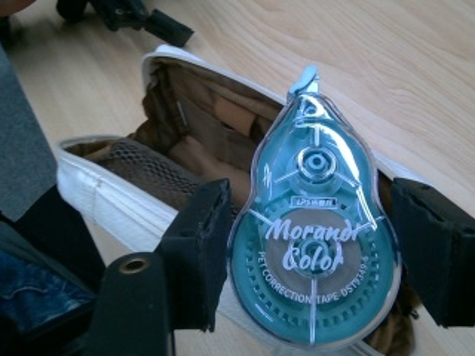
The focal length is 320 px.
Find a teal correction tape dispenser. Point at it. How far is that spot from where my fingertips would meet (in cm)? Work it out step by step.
Where the fingertips would meet: pixel (308, 196), depth ≈ 11.2 cm
Teal correction tape dispenser: pixel (315, 263), depth ≈ 8.2 cm
Forward = object depth − fingertip depth = 8.2 − 11.2 = -3.0 cm
Right of the fingertips ≈ -0.1 cm
Down from the fingertips ≈ 1.5 cm
Distance = √(forward² + right² + down²) = √((-3.0)² + (-0.1)² + 1.5²) = 3.4 cm
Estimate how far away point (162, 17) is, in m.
0.30
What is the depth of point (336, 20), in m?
0.33
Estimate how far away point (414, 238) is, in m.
0.08
